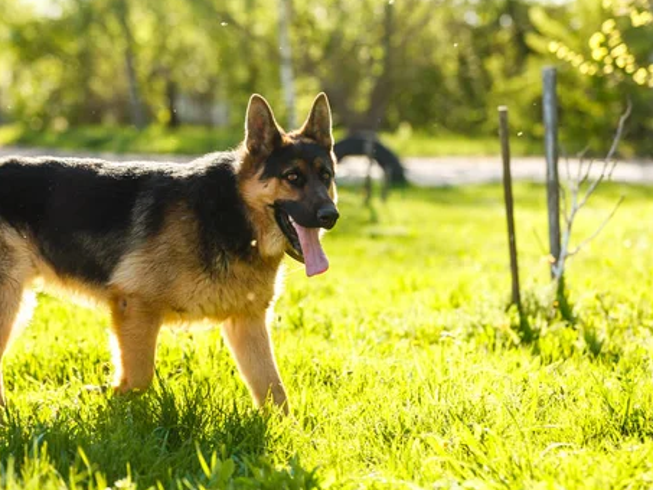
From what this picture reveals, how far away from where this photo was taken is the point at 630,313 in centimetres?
684

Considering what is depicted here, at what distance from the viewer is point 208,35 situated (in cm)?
2769

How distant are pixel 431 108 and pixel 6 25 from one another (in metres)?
16.6

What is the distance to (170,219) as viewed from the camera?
15.9ft

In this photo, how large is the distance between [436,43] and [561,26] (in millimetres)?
3631

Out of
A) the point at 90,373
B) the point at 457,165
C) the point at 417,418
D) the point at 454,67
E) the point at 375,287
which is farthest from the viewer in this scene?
the point at 454,67

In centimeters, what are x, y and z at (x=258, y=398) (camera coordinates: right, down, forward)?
(-37, 84, 488)

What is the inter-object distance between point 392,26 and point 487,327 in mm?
19759

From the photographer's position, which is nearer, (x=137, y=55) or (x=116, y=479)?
(x=116, y=479)

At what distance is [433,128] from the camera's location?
106ft

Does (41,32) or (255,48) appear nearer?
(255,48)

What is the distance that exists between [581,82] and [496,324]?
20.5 meters

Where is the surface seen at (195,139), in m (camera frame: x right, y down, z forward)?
(-4.25, -3.43, 28.94)

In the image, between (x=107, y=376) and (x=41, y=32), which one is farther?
(x=41, y=32)

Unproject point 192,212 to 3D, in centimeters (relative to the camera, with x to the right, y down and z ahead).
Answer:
(-73, -18, 483)

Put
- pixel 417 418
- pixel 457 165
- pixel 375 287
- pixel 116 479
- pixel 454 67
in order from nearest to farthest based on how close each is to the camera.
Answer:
pixel 116 479, pixel 417 418, pixel 375 287, pixel 457 165, pixel 454 67

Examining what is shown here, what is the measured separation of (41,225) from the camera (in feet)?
16.1

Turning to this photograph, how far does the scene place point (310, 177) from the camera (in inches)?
186

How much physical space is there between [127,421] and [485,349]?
275cm

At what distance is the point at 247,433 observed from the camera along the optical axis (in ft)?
13.9

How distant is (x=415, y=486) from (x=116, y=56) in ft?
110

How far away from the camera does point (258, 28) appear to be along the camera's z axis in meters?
27.9

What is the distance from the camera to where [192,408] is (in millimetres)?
4369
